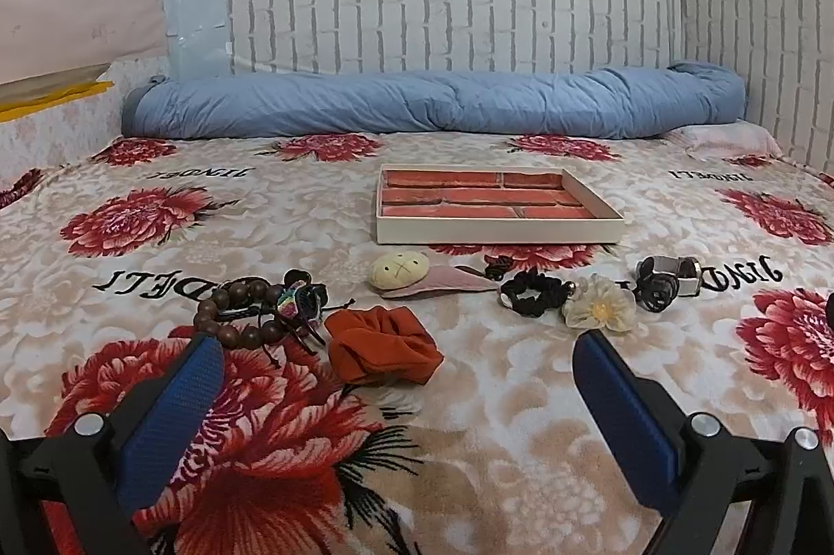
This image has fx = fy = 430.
Q: If a marble started at the black scrunchie @ column 551, row 289 and rolled straight toward the right edge of the photo, would it cross the photo's centre line?
A: No.
Q: Going straight to the orange scrunchie @ column 375, row 345 from the black scrunchie @ column 551, row 289, does the wrist move toward the image's right or left side?
A: Left.
